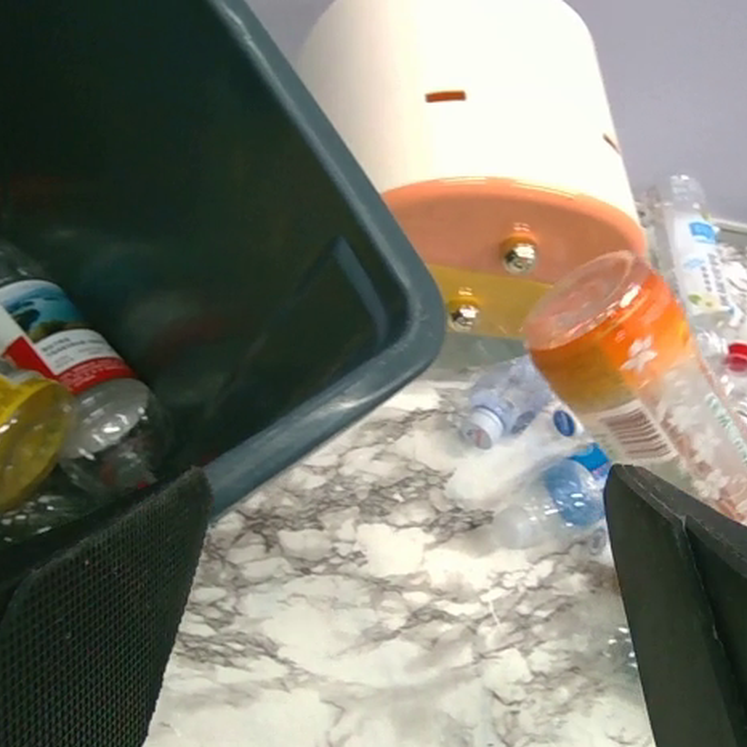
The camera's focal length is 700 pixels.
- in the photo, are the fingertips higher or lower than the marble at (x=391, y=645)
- higher
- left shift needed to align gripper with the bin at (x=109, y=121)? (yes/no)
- yes
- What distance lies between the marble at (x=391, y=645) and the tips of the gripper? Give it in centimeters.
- 39.9 centimeters
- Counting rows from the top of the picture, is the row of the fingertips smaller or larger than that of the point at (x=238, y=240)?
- larger
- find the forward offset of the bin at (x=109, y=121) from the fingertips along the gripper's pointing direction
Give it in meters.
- 0.182 meters
